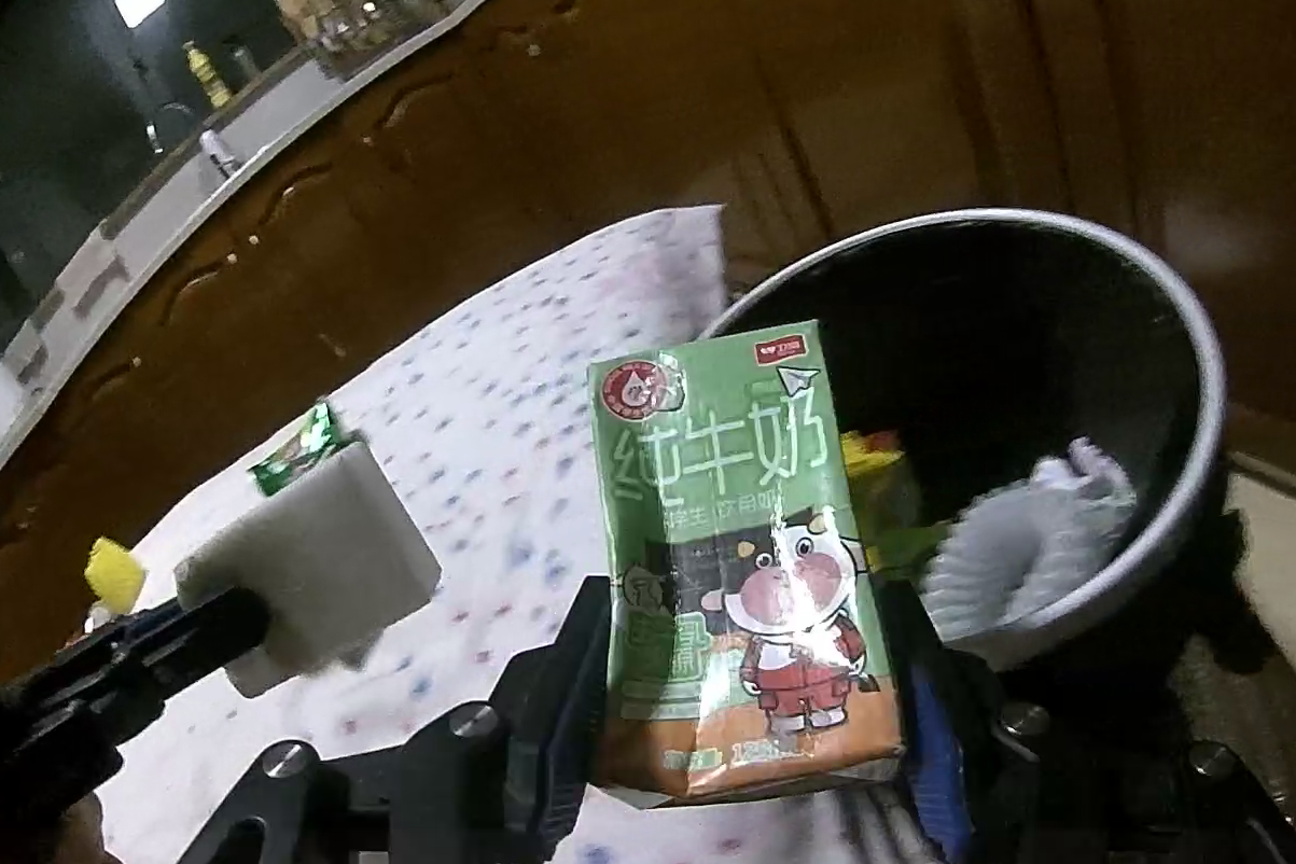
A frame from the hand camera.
> Does the light green packet at (749, 663) have a width larger than 2.4 centimeters?
[A] Yes
[B] No
A
> How does the light green packet at (749, 663) compare with the white foam block at (330, 551) in distance from the camera? Select farther or closer.
[A] closer
[B] farther
A
> Getting the white foam block at (330, 551) to the light green packet at (749, 663) means moving it which way on screen, right or left?
[A] left
[B] right
B
